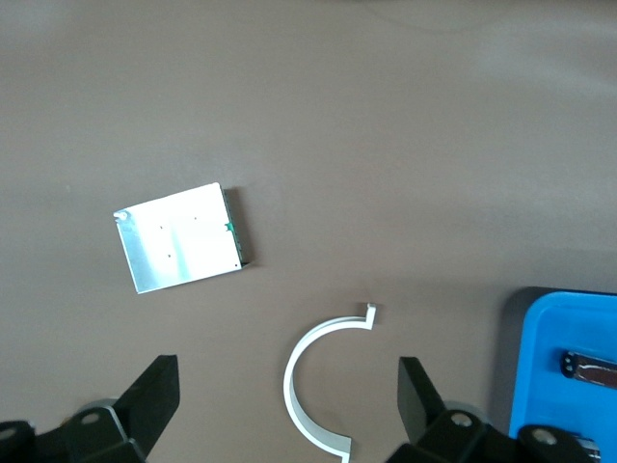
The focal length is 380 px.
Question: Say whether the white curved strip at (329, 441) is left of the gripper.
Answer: Nope.

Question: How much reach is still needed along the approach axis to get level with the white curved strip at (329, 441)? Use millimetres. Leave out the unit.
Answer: 263

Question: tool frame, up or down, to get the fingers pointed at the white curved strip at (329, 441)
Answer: down

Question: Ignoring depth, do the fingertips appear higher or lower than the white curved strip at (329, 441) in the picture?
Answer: Higher.

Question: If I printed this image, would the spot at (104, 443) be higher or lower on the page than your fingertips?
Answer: Lower.

